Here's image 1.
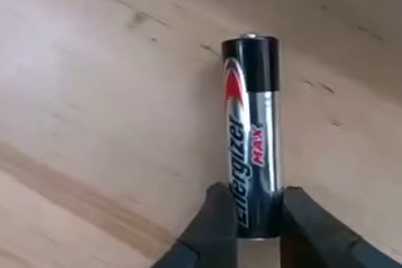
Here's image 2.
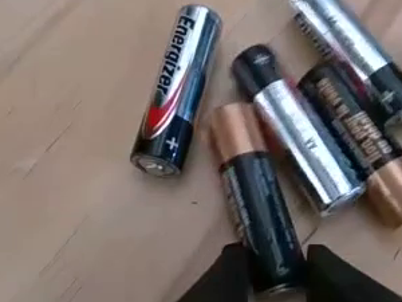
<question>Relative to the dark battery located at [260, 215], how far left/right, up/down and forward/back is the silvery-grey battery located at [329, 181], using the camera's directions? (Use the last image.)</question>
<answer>right 16 mm, up 8 mm, forward 2 mm</answer>
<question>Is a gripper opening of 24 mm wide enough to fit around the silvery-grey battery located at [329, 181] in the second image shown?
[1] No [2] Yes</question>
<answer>[2] Yes</answer>
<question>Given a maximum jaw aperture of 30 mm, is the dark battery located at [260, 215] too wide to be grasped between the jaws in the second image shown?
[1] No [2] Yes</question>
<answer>[1] No</answer>
